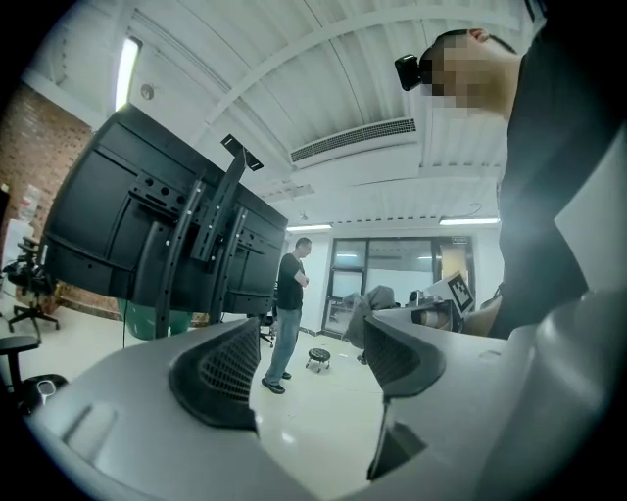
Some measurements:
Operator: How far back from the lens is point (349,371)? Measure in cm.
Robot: 183.9 centimeters.
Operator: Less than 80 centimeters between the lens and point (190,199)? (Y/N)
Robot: Y.
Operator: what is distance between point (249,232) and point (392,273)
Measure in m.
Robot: 3.592 meters.
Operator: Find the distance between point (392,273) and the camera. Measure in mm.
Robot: 3374 millimeters.
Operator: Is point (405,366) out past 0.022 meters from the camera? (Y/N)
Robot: Y.
